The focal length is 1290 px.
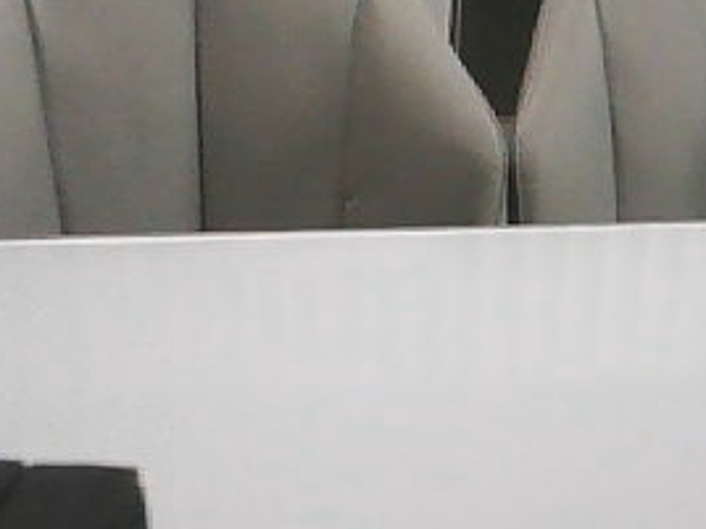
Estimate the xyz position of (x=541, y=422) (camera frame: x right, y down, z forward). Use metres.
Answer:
(0.098, 0.083, 0.669)

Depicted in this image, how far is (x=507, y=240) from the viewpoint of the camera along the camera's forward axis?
2.981 feet

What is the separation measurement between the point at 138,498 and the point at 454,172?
3.328 ft

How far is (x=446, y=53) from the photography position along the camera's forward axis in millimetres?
1133

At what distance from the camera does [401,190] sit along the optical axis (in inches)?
44.54

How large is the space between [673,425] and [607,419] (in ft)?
0.114

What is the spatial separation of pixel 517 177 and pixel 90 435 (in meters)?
0.555

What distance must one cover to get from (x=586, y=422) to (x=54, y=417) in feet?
0.885

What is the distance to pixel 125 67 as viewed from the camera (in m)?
1.132

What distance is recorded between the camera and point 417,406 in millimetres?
683

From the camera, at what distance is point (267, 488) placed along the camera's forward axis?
2.003ft

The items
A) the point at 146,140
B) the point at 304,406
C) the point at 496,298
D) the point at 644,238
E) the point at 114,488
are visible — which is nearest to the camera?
the point at 114,488

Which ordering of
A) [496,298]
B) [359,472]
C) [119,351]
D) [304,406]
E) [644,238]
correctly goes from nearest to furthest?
[359,472]
[304,406]
[119,351]
[496,298]
[644,238]

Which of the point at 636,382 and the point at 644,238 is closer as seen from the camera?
the point at 636,382

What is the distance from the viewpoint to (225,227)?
118.8cm

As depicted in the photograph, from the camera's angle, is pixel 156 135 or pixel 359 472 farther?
pixel 156 135

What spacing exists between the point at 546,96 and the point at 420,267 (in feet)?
1.116

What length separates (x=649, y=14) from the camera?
3.949 feet

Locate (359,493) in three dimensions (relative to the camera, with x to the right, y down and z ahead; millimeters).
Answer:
(3, 107, 606)

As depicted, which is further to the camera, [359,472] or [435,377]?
[435,377]

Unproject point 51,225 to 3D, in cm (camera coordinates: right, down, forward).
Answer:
(-24.7, -3.3, 111.2)

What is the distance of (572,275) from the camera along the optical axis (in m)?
0.851

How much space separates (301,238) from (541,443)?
308 mm
